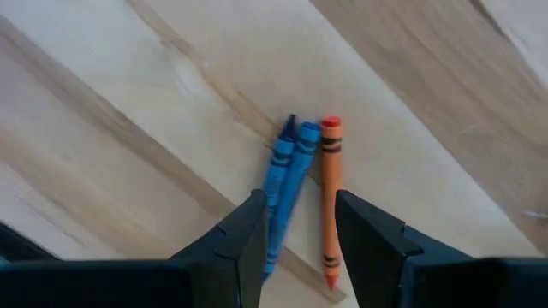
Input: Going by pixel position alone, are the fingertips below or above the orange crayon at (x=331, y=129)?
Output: below
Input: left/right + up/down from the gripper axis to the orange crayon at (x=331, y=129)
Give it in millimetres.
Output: right: 11 millimetres; up: 24 millimetres
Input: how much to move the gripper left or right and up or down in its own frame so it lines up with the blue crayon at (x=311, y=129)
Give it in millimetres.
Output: right: 3 millimetres; up: 24 millimetres
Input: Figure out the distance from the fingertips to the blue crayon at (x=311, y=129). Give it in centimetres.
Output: around 3.0 centimetres
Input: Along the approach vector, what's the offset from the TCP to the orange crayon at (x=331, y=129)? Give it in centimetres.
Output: around 1.8 centimetres
